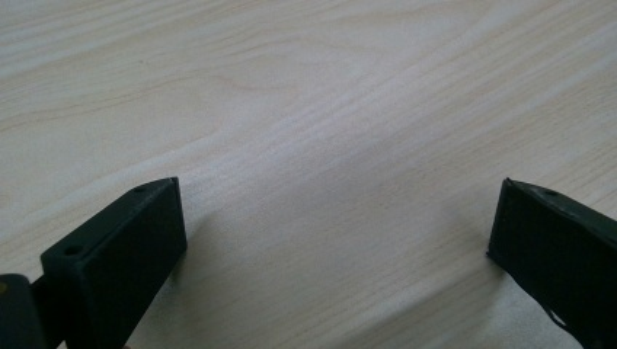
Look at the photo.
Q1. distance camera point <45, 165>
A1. Close to 11.1 centimeters.

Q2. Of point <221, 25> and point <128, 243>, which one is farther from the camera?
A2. It would be point <221, 25>.

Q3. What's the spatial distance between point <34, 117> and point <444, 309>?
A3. approx 15.9 centimeters

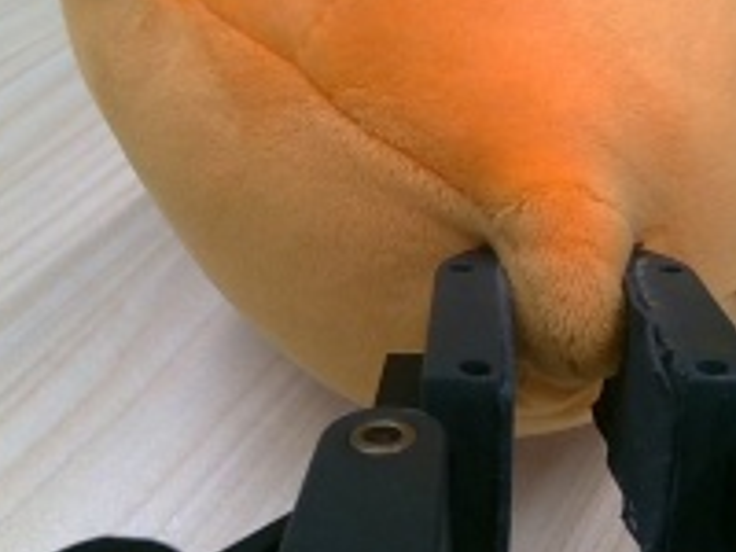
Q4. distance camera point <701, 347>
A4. Close to 7.6 centimeters.

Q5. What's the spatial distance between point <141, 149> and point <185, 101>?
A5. approx 1.1 centimeters

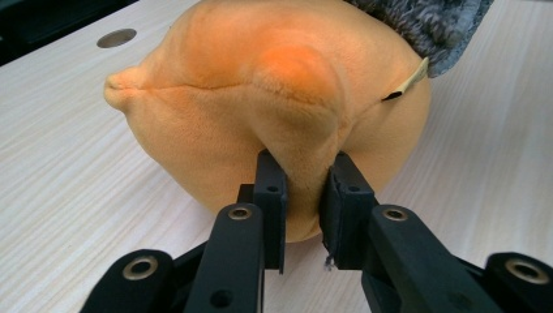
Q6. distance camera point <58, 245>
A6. Close to 16.6 centimeters.

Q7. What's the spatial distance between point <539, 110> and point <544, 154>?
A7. approx 4.3 centimeters

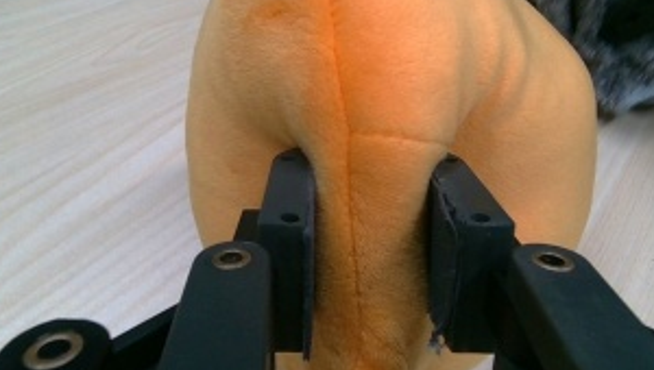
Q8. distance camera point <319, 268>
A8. Close to 8.9 centimeters.

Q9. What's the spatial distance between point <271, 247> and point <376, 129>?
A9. approx 2.8 centimeters

